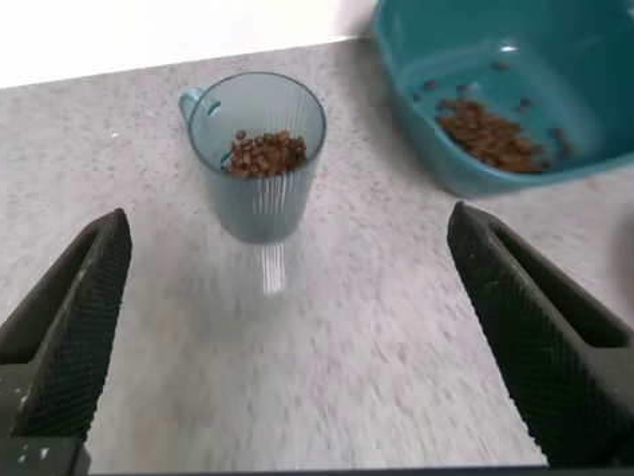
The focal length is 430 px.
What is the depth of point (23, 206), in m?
0.373
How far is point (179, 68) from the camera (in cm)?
43.6
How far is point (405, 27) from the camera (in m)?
0.375
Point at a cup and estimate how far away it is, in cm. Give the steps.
Pixel: (258, 102)
Edge pixels: (240, 73), (290, 233)
Size in the image = √((290 - 240)² + (233 - 73)²) = 168 px
Actual size ≈ 12.2 cm
Distance = focal length × actual size / size in the image = 430 × 12.2 / 168 = 31.2 cm
